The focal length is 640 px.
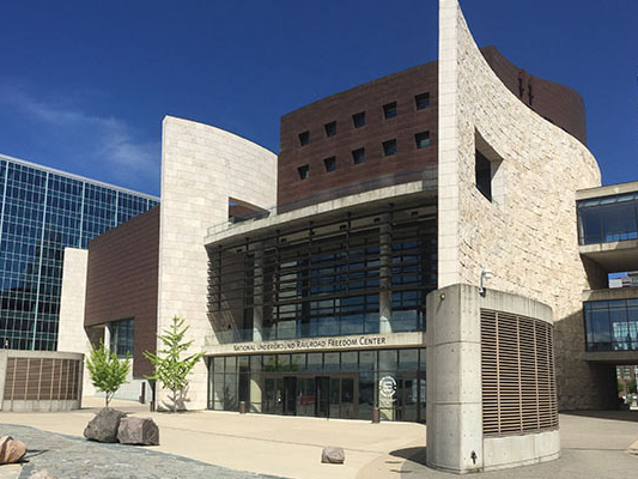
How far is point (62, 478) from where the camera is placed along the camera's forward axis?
13.8 m

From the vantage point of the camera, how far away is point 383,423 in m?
32.1

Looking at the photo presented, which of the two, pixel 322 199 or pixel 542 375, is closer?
pixel 542 375

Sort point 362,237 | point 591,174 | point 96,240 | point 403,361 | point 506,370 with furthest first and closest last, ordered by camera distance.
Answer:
point 96,240, point 591,174, point 362,237, point 403,361, point 506,370

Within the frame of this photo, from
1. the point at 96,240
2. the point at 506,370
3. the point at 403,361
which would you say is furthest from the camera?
the point at 96,240

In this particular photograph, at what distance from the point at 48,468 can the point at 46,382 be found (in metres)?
26.9

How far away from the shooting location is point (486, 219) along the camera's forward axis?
3439 centimetres

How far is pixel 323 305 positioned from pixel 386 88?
1542 centimetres

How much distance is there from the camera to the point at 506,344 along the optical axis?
659 inches

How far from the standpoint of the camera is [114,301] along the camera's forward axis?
59.2 metres

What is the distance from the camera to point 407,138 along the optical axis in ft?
135

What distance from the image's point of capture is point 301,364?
3850 centimetres

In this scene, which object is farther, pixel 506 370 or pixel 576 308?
pixel 576 308

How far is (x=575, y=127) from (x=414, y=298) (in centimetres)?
2307

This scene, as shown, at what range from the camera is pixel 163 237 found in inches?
1819

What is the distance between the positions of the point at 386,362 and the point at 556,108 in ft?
91.1

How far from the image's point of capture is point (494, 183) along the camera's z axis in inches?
1518

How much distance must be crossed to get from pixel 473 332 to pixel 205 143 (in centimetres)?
3608

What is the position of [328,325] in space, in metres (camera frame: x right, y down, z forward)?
(0.55, 4.94, 36.72)

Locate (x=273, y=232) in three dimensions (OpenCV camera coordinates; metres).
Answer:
(-3.08, -0.45, 42.99)

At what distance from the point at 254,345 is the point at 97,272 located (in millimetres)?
30737

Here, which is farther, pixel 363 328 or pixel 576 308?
pixel 576 308

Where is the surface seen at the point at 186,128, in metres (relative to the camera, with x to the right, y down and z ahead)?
(-9.97, -8.30, 47.64)
